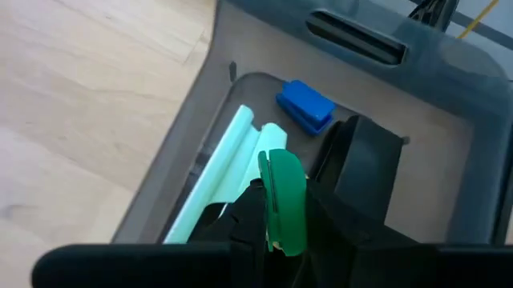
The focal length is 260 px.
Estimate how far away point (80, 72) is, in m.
0.185
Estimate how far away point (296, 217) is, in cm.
9.2
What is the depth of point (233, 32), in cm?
20.5
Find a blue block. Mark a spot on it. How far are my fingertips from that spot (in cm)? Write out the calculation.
Where the fingertips would meet: at (283, 190), depth ≈ 10.9 cm
Blue block: at (305, 106), depth ≈ 16.6 cm
Ahead = object depth - fingertip depth = 16.6 - 10.9 = 5.7 cm
Right of the fingertips ≈ 2.0 cm
Down from the fingertips ≈ -4.5 cm
Total distance = √(ahead² + right² + down²) = √(5.7² + 2.0² + (-4.5)²) = 7.5 cm
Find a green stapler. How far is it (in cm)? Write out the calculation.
Pixel: (282, 199)
Edges: (279, 148), (291, 256)
Size in pixels = √((291 - 279)² + (256 - 148)²) = 109 px
Actual size ≈ 4.0 cm
Depth = focal length · actual size / size in pixels = 260 · 4.0 / 109 = 9.5 cm
